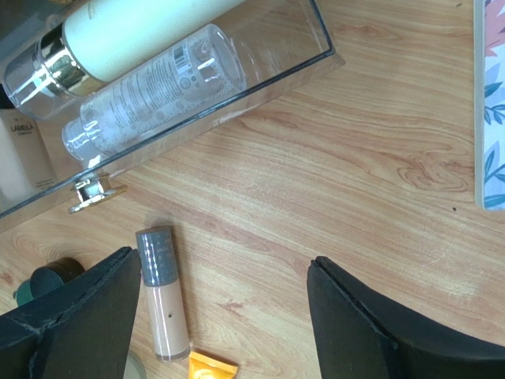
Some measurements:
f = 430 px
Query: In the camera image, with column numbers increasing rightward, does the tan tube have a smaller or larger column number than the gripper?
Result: Smaller
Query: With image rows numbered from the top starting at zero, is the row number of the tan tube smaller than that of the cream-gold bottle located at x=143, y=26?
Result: No
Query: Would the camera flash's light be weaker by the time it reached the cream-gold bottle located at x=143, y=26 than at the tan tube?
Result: No
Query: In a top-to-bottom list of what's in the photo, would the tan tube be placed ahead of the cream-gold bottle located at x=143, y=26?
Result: No
